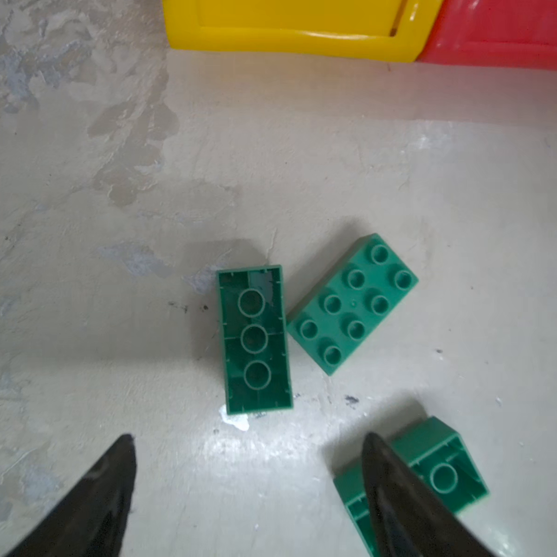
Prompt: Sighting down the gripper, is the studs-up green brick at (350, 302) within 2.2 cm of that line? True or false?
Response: False.

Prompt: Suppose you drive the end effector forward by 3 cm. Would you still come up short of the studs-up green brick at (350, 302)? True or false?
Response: True.

